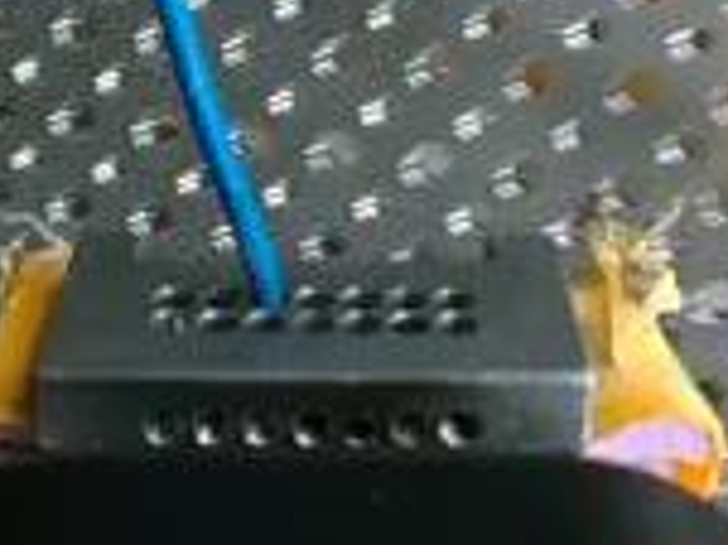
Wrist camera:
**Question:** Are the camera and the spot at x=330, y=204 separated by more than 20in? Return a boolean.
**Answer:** False

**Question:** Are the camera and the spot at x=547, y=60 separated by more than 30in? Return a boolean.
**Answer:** False

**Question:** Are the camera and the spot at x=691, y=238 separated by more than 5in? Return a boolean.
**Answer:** True

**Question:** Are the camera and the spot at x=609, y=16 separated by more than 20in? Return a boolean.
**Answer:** False

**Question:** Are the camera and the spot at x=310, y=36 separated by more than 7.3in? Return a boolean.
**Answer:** True

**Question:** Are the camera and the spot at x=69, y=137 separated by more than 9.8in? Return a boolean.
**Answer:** True

